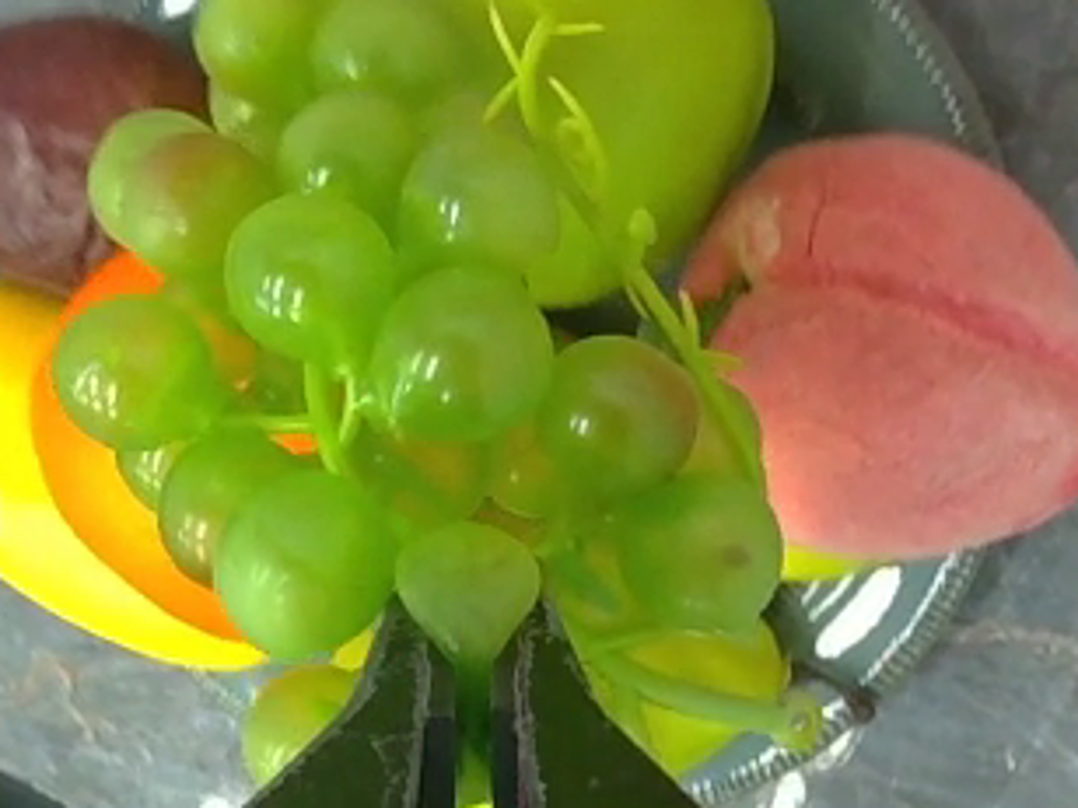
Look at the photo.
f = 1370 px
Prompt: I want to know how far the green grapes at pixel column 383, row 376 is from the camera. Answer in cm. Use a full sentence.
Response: From the viewpoint of this photo, the green grapes at pixel column 383, row 376 are 14.0 cm away.

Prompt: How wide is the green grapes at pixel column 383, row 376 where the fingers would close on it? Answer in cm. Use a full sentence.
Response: The real-world width of the green grapes at pixel column 383, row 376 is close to 1.9 cm.

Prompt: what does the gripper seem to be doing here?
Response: picking up a bunch of grapes

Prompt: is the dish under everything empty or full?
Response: full of fruit

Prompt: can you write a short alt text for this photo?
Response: a gripper reaches into a plate of colorful fruit, with green grapes in front and a pink peach to the right.

